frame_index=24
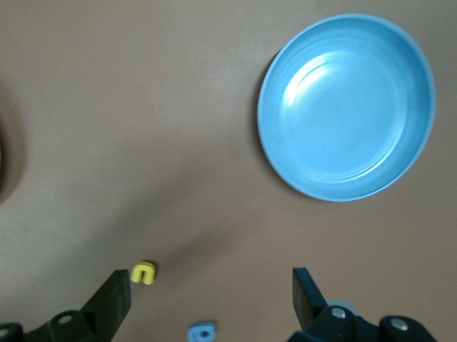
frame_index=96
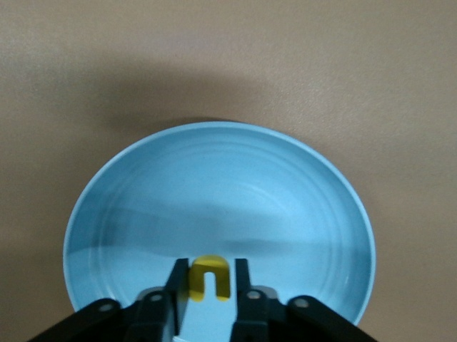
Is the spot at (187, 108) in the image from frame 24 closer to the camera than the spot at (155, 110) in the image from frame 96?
nope
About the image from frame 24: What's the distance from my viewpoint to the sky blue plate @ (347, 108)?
315 millimeters
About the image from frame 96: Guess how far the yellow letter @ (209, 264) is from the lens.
148 millimeters
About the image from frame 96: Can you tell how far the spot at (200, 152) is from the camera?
171 millimeters
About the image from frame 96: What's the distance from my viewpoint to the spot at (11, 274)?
201 millimeters
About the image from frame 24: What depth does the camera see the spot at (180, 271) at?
337 millimeters
